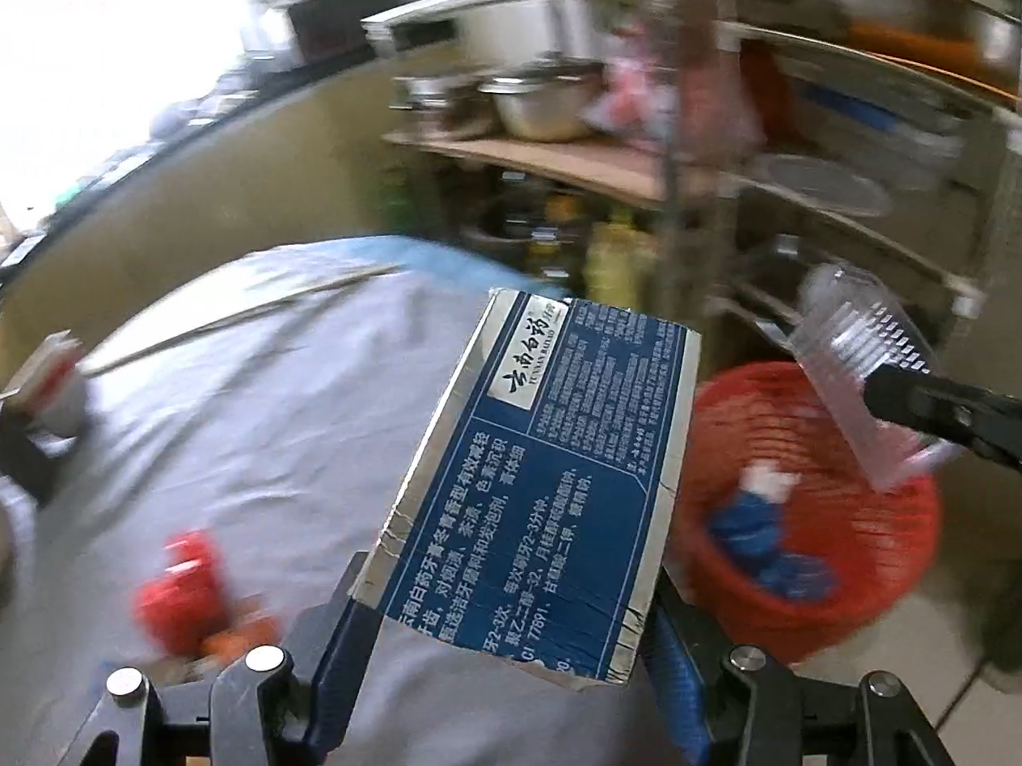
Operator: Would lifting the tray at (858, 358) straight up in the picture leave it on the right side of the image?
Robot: yes
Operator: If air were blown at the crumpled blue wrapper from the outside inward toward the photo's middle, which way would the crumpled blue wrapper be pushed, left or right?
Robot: left
